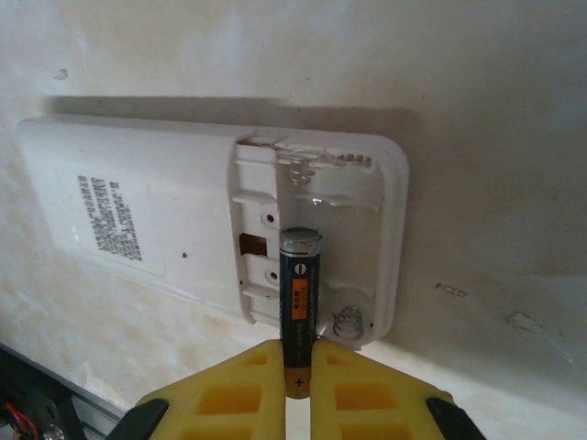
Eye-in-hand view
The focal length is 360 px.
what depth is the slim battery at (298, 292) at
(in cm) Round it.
8 centimetres
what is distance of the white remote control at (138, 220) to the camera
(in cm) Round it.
10 centimetres
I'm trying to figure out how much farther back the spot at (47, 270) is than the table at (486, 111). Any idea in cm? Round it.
11 centimetres
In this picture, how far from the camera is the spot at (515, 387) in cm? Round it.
9 centimetres
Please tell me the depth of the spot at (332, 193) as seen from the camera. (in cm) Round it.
8 centimetres
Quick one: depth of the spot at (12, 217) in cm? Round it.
18 centimetres
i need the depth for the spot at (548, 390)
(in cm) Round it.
8 centimetres
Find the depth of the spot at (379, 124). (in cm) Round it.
8 centimetres
